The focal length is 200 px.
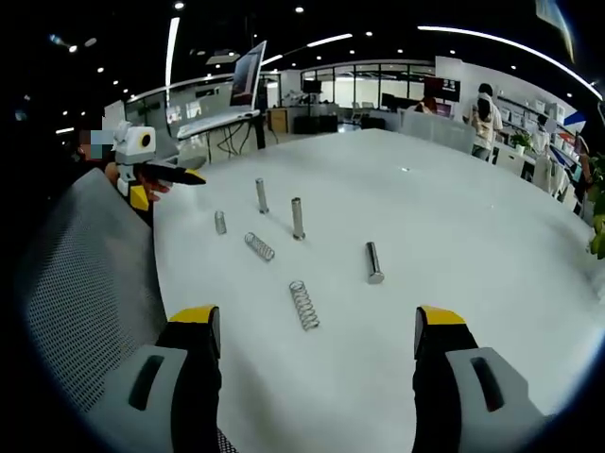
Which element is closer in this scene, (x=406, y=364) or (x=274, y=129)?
(x=406, y=364)

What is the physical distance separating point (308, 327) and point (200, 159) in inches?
94.65

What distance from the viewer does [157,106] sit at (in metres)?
3.530

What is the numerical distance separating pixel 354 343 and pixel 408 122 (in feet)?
4.077

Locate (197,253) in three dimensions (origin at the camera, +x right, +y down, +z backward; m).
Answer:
(-0.156, 0.040, -0.246)

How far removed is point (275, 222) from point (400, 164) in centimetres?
42.0

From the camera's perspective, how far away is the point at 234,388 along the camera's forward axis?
0.111m

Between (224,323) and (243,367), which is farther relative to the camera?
(224,323)

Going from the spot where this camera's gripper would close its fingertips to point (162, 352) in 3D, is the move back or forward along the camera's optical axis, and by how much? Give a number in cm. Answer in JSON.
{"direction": "back", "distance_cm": 7.2}

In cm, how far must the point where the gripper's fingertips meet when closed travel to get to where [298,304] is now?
6.1

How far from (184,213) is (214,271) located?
0.626ft

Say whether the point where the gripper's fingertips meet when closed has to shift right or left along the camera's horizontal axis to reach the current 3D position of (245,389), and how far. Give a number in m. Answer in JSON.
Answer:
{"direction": "left", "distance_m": 0.055}

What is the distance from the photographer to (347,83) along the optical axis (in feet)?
14.829

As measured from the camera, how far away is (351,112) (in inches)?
181.61

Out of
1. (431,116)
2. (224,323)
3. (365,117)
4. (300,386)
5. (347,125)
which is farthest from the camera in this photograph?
(347,125)

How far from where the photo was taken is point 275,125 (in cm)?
454.4

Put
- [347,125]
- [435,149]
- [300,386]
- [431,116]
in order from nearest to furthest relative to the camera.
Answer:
[300,386], [435,149], [431,116], [347,125]

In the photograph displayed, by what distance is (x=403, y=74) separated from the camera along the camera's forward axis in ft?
11.626

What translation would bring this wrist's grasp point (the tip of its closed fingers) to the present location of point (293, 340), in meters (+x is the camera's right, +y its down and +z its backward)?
(-0.018, 0.038, -0.027)

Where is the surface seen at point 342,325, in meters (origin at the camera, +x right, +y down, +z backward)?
(0.030, 0.091, -0.163)

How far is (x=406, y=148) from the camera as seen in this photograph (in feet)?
2.278

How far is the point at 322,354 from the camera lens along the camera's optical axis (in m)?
0.140

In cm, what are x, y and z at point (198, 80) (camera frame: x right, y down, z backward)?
(-305.4, -394.6, -379.0)

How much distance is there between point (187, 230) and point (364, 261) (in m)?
0.278

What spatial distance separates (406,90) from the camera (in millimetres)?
3669

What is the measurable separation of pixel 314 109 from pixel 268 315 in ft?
16.406

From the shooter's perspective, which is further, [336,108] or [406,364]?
[336,108]
